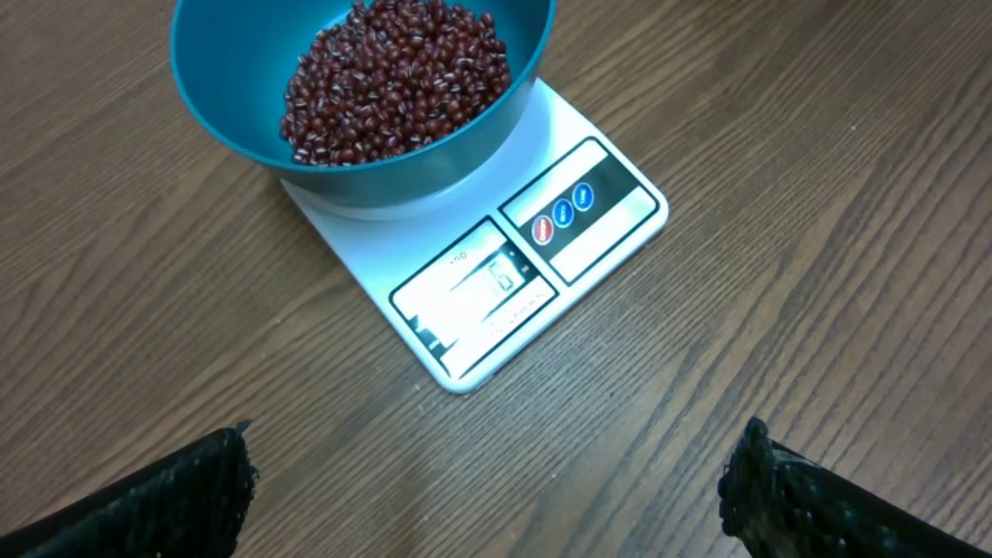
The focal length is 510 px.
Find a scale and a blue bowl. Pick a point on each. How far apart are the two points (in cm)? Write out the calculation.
Scale: pixel (473, 261), depth ≈ 25.7 cm
Blue bowl: pixel (239, 37), depth ≈ 24.8 cm
Gap across the image ≈ 16.1 cm
Depth gap = 25.7 − 24.8 = 0.9 cm
Distance = √(gap across the image² + depth gap²) = √(16.1² + 0.9²) = 16.1 cm
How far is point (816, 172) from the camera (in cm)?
28.0
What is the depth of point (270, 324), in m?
0.274
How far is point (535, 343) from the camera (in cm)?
26.0
